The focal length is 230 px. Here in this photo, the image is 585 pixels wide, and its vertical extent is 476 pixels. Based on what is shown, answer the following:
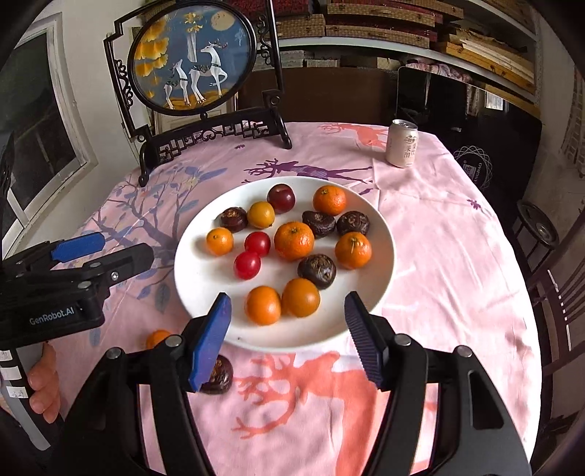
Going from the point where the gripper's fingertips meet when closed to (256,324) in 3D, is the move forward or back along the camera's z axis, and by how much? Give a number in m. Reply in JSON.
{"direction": "forward", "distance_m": 0.070}

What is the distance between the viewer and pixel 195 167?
468 millimetres

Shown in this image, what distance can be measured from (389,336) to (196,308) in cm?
18.6

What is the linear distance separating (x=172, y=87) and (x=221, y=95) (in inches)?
4.89

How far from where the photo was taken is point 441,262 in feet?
0.79

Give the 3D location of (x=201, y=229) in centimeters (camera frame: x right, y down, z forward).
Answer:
(-11.9, -1.4, 29.0)

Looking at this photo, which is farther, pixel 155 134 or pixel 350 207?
pixel 155 134

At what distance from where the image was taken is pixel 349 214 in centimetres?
27.4

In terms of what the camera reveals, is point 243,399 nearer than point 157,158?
Yes

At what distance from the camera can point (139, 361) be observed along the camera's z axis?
0.06m

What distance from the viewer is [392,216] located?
304 millimetres

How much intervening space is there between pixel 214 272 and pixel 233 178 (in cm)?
21.3

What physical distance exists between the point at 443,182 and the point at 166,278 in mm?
500

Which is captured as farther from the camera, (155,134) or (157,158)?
(155,134)

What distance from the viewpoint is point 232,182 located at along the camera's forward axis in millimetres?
397

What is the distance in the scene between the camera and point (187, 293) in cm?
21.6

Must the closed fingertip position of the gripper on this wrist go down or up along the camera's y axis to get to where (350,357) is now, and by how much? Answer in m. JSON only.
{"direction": "down", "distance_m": 0.075}

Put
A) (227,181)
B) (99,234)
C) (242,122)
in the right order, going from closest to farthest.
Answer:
(99,234) < (227,181) < (242,122)

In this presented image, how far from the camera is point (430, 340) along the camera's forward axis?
181mm

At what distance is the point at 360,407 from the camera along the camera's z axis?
15.1 cm

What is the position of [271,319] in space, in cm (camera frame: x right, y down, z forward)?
(-1.6, 7.2, 19.4)

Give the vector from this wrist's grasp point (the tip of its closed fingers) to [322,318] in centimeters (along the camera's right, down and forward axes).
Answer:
(3.1, 4.1, 8.1)

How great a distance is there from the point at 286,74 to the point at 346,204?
1.02 m

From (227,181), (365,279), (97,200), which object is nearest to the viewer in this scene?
(365,279)

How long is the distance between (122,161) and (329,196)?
1.48 meters

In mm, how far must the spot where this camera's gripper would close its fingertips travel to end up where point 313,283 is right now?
97

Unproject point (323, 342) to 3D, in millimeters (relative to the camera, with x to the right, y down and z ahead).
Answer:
(28, 83, 167)
